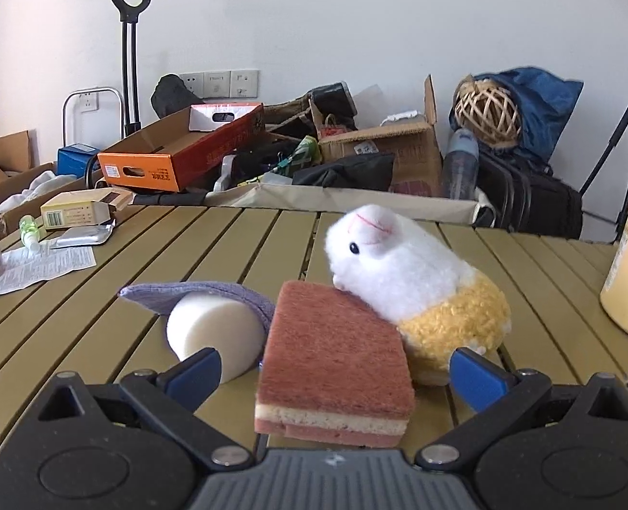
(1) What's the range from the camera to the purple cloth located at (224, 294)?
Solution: About 8.6 inches.
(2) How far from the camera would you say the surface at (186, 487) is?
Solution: About 1.9 inches.
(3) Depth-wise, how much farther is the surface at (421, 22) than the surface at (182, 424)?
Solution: About 30.9 inches.
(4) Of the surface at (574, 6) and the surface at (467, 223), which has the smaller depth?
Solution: The surface at (467, 223).
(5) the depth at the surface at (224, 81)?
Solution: About 38.7 inches.
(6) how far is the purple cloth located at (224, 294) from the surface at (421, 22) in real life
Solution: About 39.9 inches.
